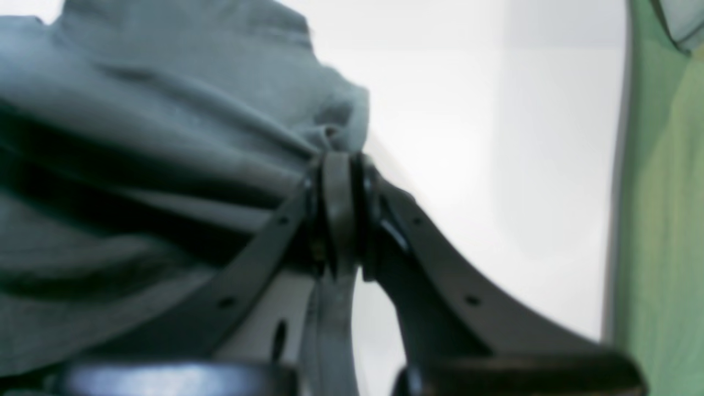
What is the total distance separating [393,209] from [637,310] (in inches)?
8.22

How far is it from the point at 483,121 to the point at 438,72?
0.050 metres

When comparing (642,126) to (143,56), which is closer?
(143,56)

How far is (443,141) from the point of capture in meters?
0.209

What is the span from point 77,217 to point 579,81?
0.346 metres

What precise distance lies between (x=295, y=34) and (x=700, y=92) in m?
0.337

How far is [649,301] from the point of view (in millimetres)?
191

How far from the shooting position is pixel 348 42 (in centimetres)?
22.5

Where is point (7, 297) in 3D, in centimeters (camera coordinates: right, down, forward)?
(-15.7, 4.5, 13.3)

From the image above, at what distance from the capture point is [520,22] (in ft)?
0.817

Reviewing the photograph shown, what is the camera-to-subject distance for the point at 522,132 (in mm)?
218

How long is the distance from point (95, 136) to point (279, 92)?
9.7 cm

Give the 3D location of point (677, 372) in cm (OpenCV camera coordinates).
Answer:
(19.9, 10.7, 18.0)

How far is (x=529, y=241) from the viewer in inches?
7.68

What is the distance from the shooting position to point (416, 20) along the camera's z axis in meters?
0.237

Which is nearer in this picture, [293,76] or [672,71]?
[293,76]

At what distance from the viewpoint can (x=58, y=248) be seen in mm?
143

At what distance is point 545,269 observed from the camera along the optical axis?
19.1cm

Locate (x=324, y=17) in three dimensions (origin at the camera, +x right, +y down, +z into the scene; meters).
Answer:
(-0.022, -0.138, 0.229)

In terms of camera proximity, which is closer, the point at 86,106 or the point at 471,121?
the point at 86,106

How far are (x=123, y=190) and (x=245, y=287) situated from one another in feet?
0.440
